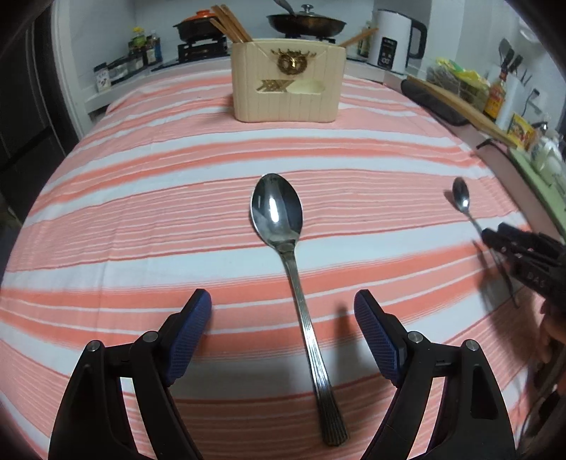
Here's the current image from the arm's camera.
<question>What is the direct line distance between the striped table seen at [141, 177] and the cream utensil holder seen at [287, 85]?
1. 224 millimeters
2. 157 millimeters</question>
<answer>1</answer>
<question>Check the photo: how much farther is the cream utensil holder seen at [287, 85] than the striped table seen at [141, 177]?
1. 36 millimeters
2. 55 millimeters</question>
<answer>1</answer>
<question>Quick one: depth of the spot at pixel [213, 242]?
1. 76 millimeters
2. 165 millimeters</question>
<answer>2</answer>
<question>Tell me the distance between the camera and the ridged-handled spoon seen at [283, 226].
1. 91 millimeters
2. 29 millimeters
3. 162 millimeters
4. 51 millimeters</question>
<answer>3</answer>
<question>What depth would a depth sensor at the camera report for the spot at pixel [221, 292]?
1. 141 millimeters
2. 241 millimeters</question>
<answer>1</answer>
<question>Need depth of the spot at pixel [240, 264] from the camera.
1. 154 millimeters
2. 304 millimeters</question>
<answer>1</answer>
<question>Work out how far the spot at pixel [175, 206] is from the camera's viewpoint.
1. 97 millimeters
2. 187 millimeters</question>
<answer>2</answer>
